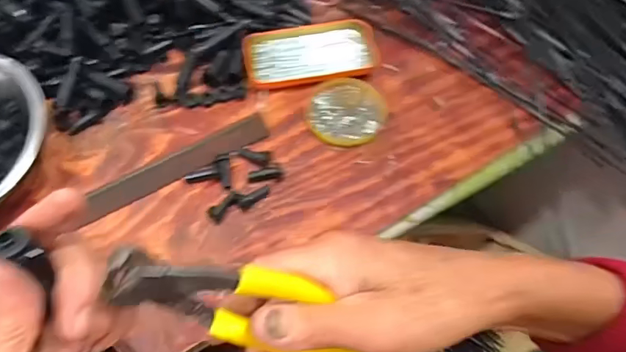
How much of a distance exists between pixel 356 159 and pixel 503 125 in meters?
0.165

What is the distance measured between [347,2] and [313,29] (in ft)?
0.233

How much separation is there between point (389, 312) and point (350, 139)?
1.071 feet

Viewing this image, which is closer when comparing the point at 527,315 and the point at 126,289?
the point at 126,289

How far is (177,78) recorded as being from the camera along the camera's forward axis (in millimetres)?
549

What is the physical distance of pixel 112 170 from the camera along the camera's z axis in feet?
1.620

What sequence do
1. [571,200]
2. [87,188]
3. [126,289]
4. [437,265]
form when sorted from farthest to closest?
[571,200] > [87,188] > [437,265] > [126,289]

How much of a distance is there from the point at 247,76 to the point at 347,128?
13.0 centimetres

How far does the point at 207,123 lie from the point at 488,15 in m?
0.349

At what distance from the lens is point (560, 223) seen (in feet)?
3.611

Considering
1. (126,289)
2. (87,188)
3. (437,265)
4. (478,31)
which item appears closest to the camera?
(126,289)

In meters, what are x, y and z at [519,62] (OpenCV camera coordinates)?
(0.242, -0.133, 0.607)

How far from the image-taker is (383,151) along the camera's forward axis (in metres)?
0.526

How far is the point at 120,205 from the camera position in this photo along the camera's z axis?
0.471 m

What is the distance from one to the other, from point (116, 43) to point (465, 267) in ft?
1.572

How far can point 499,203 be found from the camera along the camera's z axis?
1192mm

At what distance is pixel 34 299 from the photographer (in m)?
0.189

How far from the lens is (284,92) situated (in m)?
0.549

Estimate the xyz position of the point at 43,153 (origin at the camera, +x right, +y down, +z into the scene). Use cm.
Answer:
(-30.5, -2.6, 50.6)

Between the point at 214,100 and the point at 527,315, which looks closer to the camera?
the point at 527,315

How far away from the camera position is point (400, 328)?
216mm

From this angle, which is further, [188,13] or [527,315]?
[188,13]

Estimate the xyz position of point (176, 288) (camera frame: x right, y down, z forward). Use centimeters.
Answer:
(-6.4, 5.2, 21.1)
